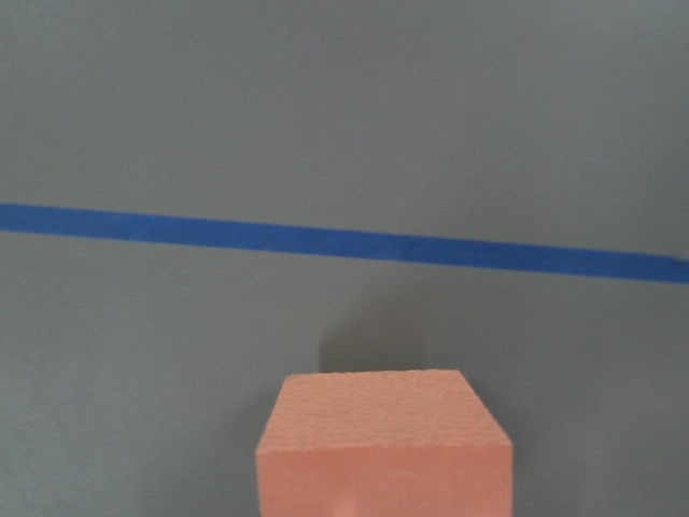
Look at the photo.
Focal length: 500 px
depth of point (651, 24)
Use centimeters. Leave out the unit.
17.7
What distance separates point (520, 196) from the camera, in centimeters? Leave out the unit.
18.3
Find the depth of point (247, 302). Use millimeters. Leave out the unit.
185
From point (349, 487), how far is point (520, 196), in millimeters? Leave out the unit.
121
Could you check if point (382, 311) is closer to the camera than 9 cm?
No.
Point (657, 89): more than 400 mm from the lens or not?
No.
